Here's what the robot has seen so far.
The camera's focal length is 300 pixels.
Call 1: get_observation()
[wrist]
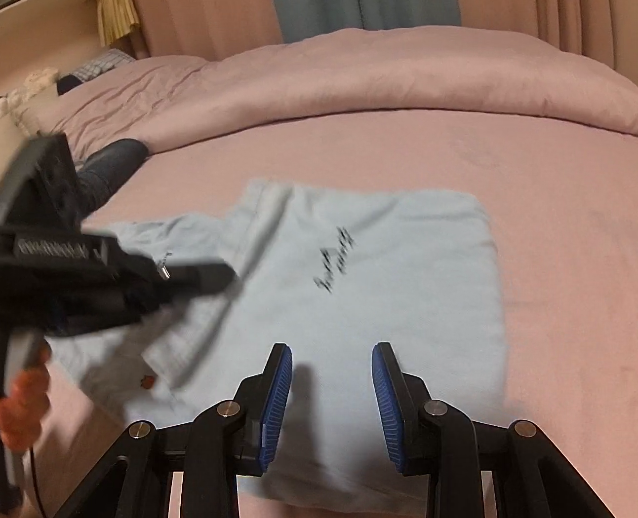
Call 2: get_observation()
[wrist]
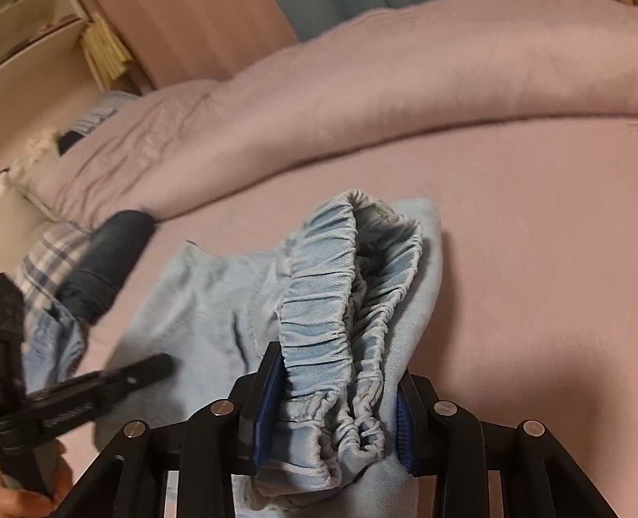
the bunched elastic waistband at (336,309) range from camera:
0.09 m
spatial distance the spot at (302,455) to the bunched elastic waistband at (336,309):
0.05 m
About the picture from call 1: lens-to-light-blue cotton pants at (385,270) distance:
0.18 m
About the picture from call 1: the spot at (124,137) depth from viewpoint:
0.64 m
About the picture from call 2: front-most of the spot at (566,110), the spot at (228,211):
the spot at (566,110)
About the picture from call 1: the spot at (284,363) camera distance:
0.11 m
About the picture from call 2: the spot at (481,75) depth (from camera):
0.20 m
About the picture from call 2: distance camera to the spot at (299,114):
0.30 m
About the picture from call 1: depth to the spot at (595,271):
0.15 m
